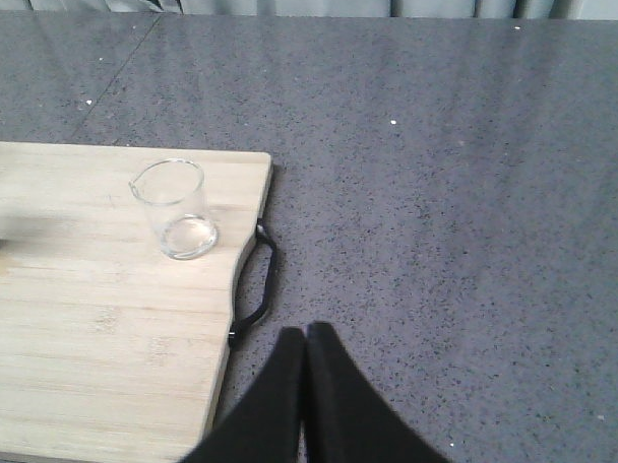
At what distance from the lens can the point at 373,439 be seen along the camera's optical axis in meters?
0.07

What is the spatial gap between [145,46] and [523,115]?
1.522ft

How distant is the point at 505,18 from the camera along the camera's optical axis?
0.66 metres

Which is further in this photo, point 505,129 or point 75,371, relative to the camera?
point 505,129

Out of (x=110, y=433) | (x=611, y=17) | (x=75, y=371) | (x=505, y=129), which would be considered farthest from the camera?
(x=611, y=17)

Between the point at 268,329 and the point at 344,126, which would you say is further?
the point at 344,126

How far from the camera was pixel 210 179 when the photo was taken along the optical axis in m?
0.43

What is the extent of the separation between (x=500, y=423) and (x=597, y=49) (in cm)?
50.4

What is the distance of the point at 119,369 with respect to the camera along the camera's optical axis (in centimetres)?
31.1

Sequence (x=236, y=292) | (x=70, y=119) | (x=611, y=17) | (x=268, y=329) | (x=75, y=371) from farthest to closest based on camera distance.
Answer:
(x=611, y=17) > (x=70, y=119) > (x=236, y=292) > (x=268, y=329) > (x=75, y=371)

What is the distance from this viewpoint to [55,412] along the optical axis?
29.3 centimetres

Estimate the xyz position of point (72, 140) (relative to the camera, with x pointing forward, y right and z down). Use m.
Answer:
(0.505, -0.238, -0.092)

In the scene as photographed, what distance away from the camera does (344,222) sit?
41.4cm

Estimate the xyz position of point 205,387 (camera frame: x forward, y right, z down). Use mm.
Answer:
(300, -62, 93)

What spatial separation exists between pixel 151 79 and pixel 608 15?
1.921ft

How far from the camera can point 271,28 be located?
2.179 ft

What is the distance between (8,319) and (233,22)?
0.49 meters

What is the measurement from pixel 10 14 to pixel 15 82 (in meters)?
0.21

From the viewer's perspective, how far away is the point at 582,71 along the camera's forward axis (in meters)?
0.56

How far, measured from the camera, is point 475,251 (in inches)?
15.30

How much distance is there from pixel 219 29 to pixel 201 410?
53.3cm

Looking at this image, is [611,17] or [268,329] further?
[611,17]

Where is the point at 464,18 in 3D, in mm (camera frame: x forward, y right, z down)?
(664, 207, -284)
